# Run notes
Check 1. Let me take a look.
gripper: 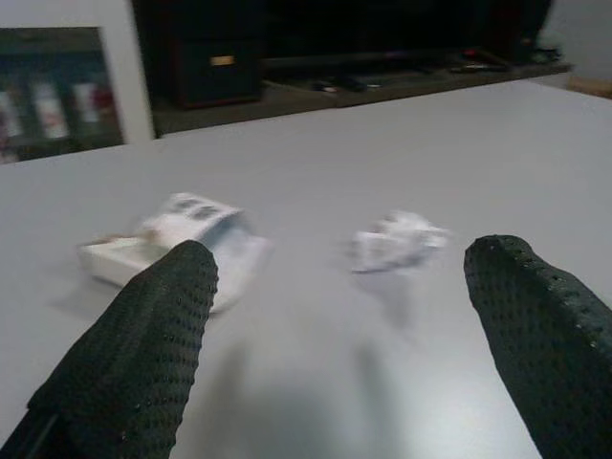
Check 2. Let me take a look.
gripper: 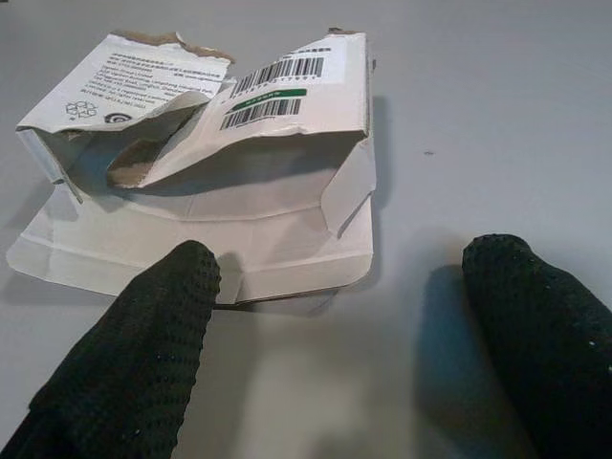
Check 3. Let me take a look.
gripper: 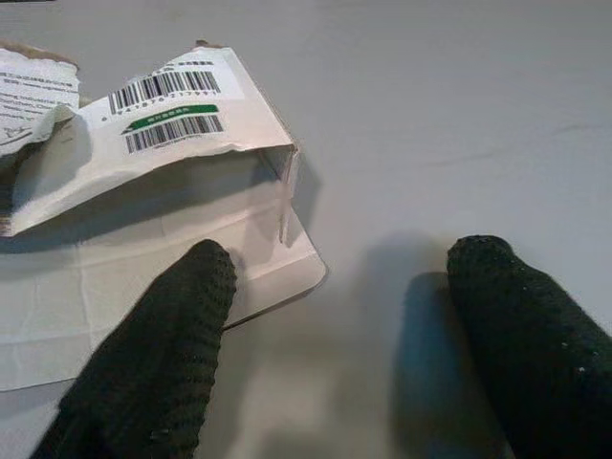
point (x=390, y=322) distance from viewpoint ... 4.0 inches
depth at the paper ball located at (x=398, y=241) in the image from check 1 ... 12.1 inches
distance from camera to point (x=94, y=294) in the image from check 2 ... 4.5 inches
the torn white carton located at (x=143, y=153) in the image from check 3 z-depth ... 4.3 inches
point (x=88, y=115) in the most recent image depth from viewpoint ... 5.0 inches
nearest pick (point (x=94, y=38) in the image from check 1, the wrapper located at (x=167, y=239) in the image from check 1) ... The wrapper located at (x=167, y=239) in the image from check 1
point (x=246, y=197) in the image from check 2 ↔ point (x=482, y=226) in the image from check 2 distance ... 3.0 inches
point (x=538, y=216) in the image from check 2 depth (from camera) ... 4.6 inches
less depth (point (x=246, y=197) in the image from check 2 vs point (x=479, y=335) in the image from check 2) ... Point (x=479, y=335) in the image from check 2
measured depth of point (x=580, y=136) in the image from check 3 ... 5.7 inches
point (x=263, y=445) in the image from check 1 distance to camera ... 7.2 inches
